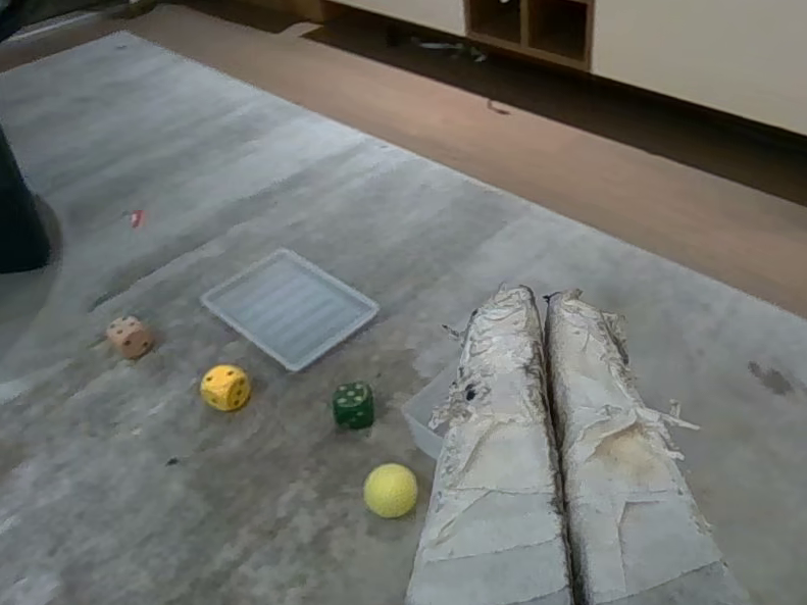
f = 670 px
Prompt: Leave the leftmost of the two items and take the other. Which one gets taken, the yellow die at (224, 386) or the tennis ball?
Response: The tennis ball.

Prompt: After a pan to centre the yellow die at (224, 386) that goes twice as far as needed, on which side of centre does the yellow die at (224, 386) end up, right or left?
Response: Right.

